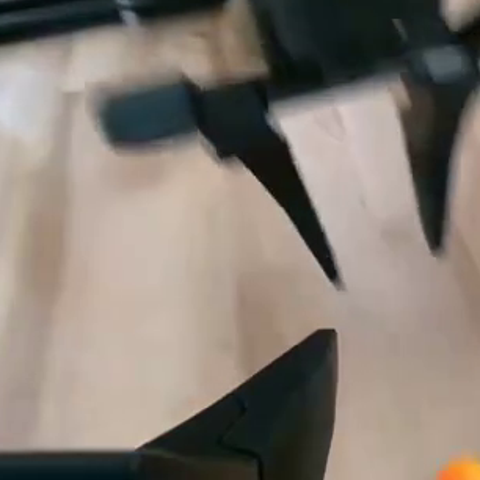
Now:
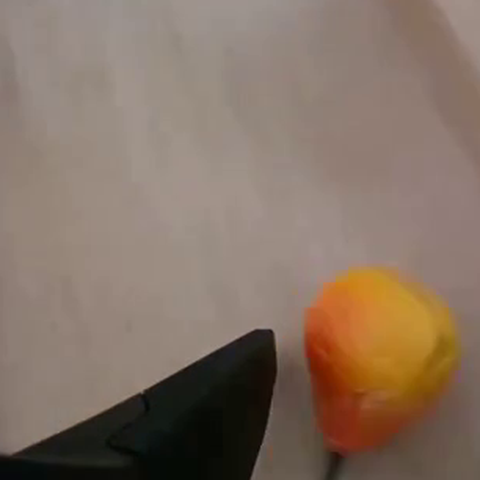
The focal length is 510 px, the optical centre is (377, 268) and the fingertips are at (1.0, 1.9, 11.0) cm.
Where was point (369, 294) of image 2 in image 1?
[472, 475]
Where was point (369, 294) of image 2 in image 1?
[472, 475]
